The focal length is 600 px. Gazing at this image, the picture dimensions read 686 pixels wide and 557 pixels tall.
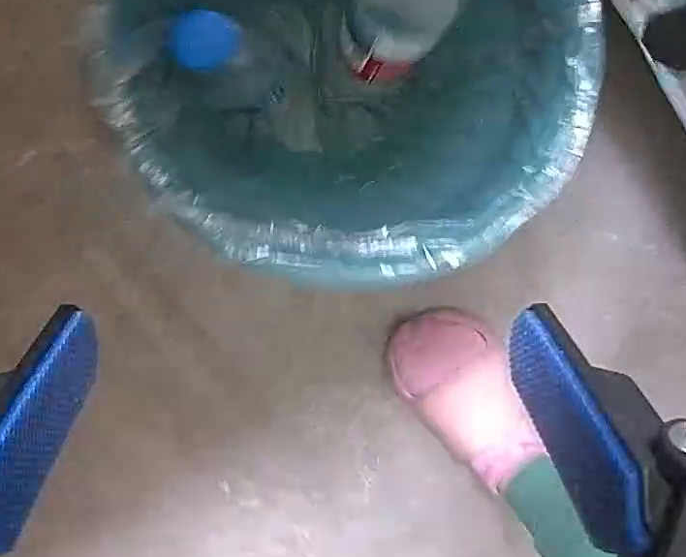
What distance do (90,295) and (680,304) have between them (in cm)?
64.3

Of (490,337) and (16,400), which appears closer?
(16,400)

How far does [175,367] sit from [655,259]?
52.4 cm

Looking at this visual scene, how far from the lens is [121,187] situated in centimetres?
52.0

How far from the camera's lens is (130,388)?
0.57 meters

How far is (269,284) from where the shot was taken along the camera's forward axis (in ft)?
1.84

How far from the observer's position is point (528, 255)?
0.59 meters

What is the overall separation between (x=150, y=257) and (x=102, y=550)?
0.36 metres

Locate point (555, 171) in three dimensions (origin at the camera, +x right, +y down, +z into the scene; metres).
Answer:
(0.100, -0.047, 0.265)

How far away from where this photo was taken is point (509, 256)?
0.58 metres

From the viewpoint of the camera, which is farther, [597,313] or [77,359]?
[597,313]

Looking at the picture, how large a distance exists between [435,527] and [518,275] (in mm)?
303

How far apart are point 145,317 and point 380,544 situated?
36.7cm

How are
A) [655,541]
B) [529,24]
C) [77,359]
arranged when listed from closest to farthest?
[655,541]
[77,359]
[529,24]

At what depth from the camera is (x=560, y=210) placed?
583mm

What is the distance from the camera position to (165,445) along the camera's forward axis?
1.915 ft

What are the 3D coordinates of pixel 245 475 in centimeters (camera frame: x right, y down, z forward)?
(-9.8, 21.0, 60.2)

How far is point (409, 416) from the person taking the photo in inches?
24.03

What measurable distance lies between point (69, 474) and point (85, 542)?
0.320ft

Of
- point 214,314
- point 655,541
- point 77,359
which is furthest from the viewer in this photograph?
point 214,314

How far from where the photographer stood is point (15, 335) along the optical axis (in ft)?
1.76

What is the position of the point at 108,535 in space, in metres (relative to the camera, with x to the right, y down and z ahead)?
(-0.256, 0.302, 0.601)
